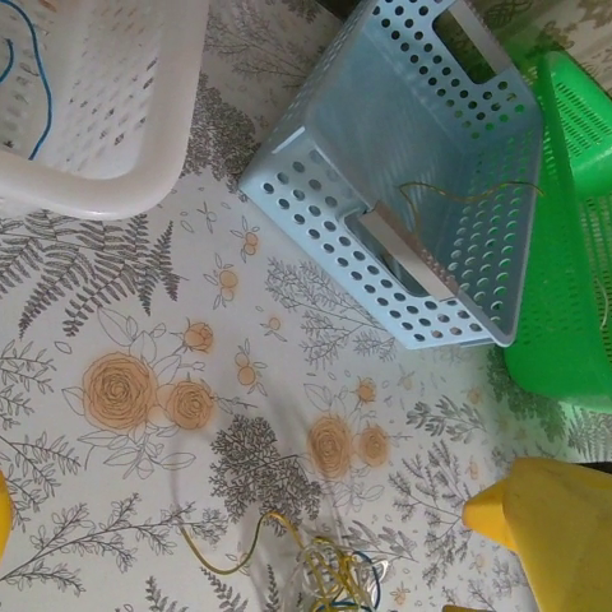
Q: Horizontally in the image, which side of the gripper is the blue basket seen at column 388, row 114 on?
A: Right.
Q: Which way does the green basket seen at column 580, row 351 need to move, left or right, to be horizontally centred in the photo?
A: Left.
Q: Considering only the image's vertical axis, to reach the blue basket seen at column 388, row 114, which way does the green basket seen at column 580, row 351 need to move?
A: Up.
